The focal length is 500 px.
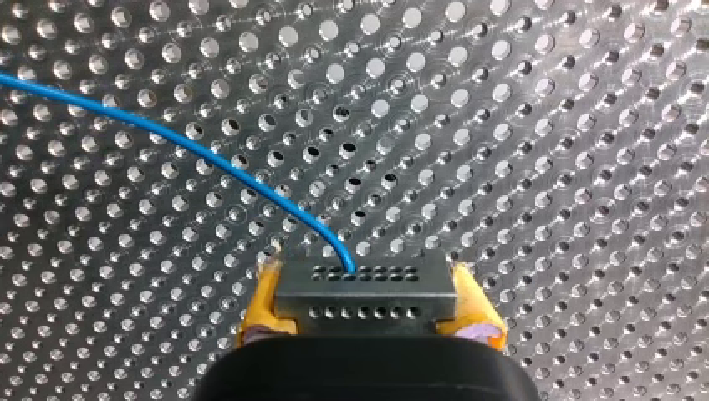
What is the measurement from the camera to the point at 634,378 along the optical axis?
318 millimetres

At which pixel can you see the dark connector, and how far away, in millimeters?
[365,294], 121 millimeters

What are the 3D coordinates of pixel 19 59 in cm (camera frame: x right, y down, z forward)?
(-17.4, -8.0, 26.0)

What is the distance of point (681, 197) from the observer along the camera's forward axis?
0.872 ft

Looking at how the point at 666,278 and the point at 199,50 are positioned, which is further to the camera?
the point at 666,278

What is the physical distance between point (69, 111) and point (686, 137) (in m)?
0.319

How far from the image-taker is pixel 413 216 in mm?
282

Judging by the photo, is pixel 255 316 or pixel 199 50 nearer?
pixel 255 316

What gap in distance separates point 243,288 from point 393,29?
0.177 m

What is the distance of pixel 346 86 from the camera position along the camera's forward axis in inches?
9.99

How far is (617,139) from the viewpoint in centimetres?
25.5

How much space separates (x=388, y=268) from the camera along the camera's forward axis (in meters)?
0.131

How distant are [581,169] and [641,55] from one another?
6.0 centimetres

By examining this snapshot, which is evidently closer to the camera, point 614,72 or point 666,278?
point 614,72

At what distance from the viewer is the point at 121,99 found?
0.265 meters

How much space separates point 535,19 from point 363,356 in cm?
20.3

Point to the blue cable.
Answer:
[193, 151]

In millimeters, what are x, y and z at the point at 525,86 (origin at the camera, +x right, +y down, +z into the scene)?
(83, -63, 247)

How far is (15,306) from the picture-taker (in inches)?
12.98
